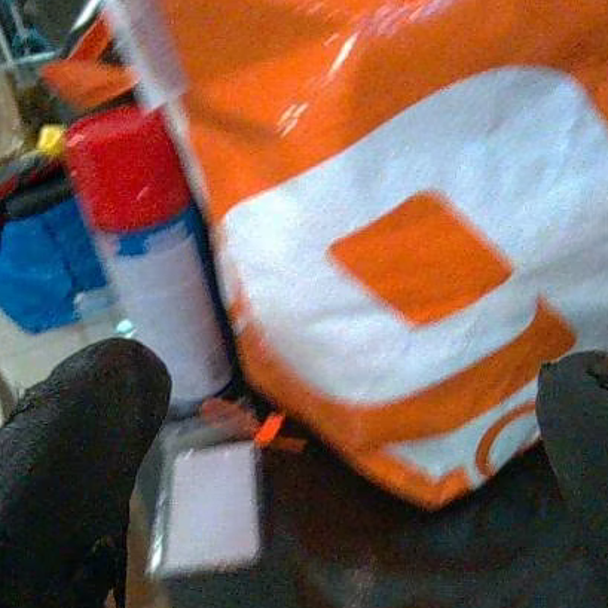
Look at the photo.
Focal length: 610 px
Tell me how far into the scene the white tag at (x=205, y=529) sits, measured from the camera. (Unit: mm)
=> That's 340 millimetres.
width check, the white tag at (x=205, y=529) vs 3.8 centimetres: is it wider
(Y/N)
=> Y.
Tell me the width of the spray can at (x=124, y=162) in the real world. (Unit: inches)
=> Something like 2.4 inches.
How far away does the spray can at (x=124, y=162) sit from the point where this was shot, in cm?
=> Roughly 31.3 centimetres.
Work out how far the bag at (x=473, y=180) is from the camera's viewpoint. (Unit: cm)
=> 23.8 centimetres.
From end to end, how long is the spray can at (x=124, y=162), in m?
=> Around 0.186 metres long.
